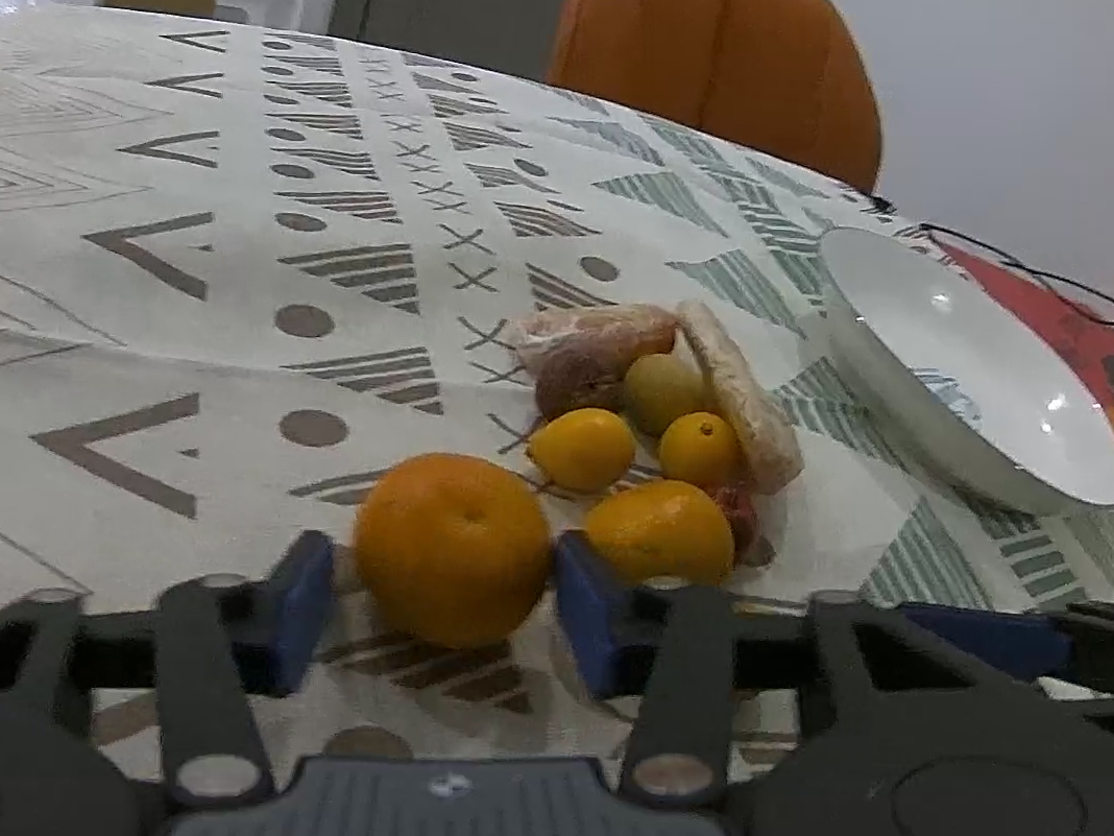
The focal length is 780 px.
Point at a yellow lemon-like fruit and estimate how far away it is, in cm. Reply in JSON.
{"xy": [585, 451], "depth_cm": 20.4}
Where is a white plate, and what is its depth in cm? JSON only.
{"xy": [996, 408], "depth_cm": 33.6}
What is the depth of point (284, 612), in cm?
10.3
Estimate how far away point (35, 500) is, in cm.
15.5
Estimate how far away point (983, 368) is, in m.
0.357
